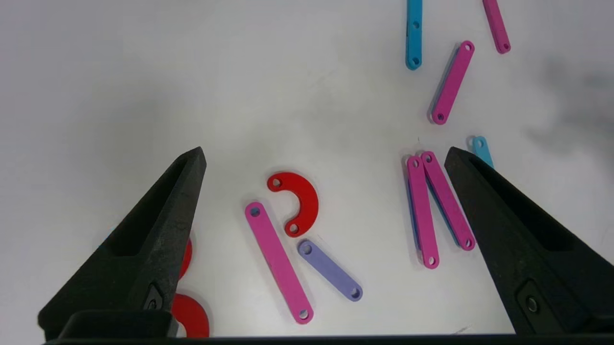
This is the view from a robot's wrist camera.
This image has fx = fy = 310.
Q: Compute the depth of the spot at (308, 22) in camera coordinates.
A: 36.5 cm
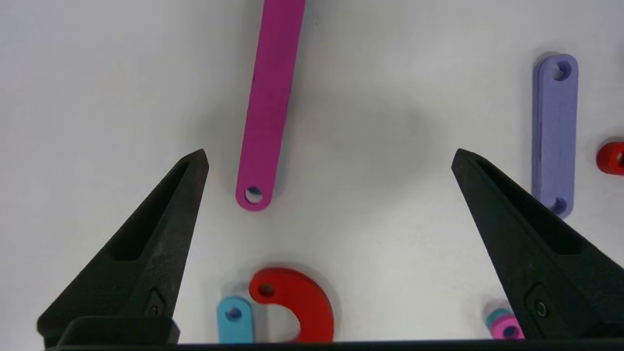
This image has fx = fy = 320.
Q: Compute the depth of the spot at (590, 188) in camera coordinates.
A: 17.4 cm
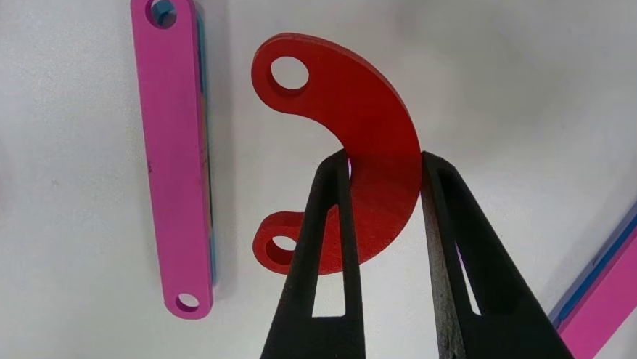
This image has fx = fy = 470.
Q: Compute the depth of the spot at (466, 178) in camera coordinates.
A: 17.2 cm
